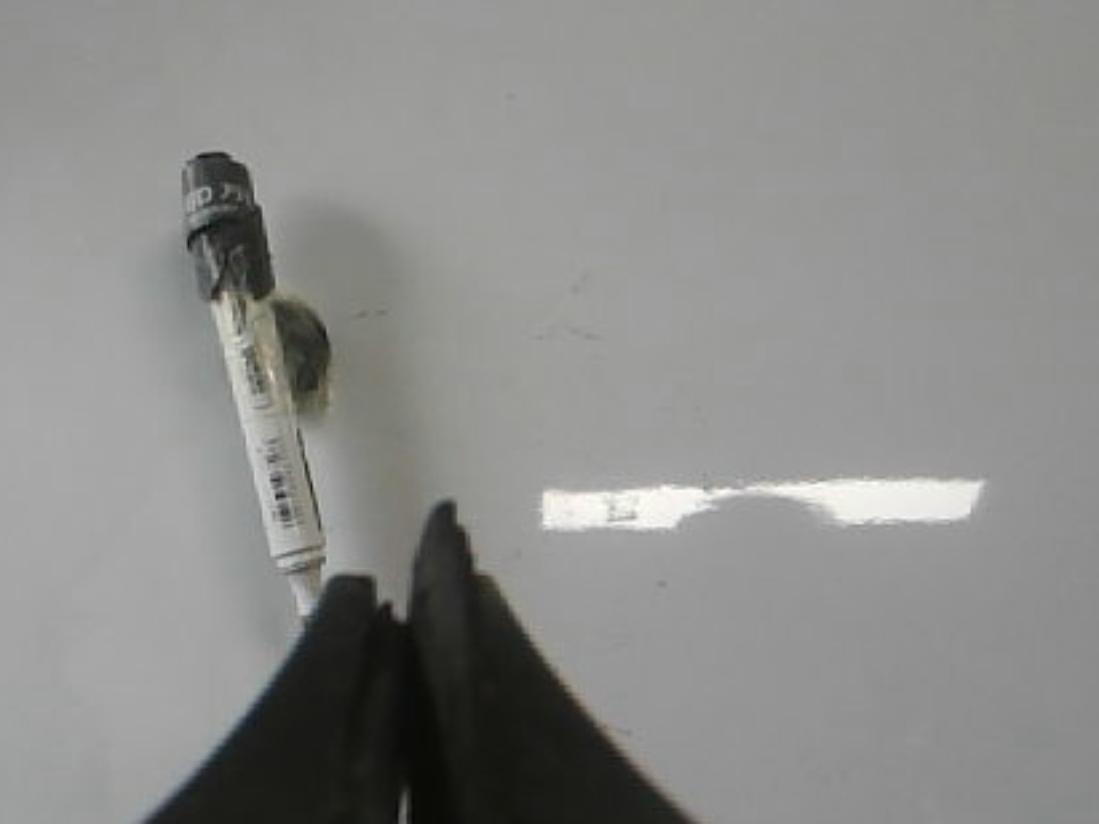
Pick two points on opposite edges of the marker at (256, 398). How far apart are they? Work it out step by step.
Real size ≈ 12.7 cm
Edges: (210, 152), (297, 609)
Apparent size = √((297 - 210)² + (609 - 152)²) = 465 px
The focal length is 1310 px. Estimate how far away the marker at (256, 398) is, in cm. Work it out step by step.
Depth = focal length × real size / apparent size = 1310 × 12.7 / 465 = 35.8 cm
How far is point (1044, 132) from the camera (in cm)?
38.0
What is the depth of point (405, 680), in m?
0.11
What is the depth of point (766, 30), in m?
0.39
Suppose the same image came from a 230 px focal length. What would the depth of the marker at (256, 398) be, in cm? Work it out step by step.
Depth = focal length × real size / apparent size = 230 × 12.7 / 465 = 6.3 cm
